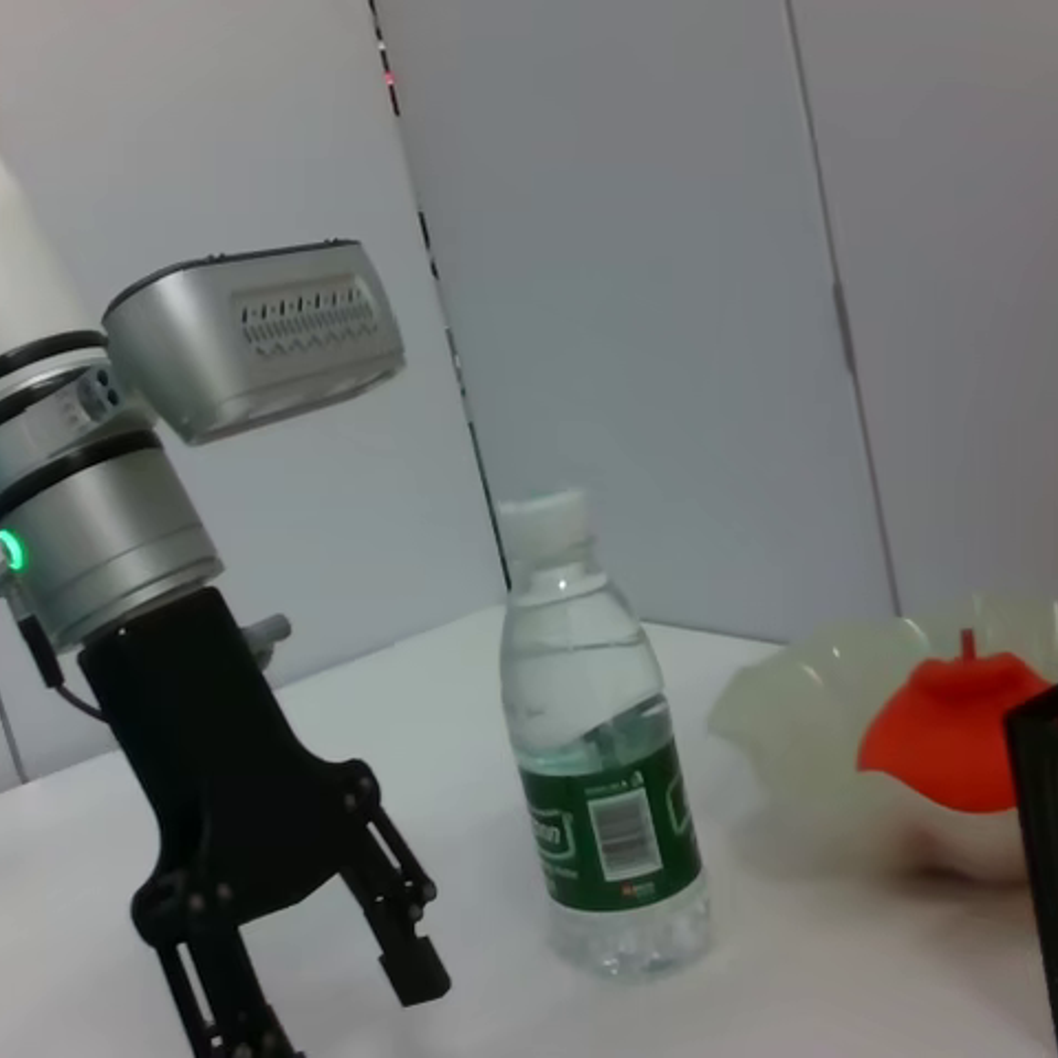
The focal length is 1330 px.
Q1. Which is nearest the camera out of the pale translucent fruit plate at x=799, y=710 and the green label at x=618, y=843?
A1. the green label

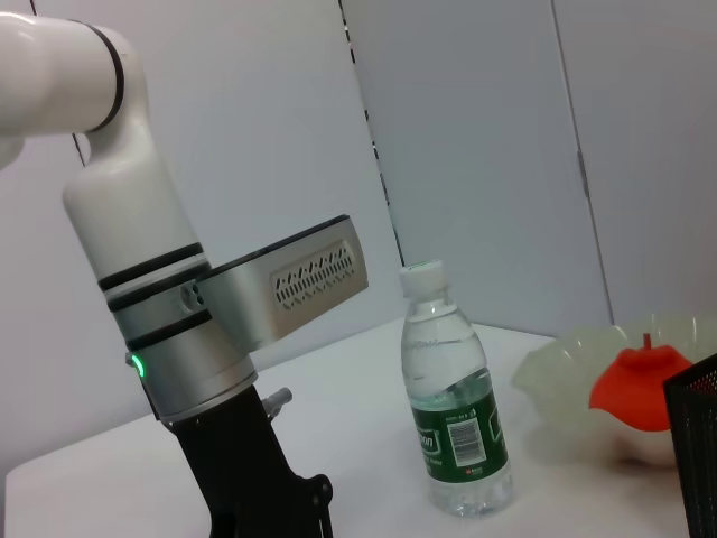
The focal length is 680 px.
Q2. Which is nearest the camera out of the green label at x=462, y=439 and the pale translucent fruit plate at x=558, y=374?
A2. the green label

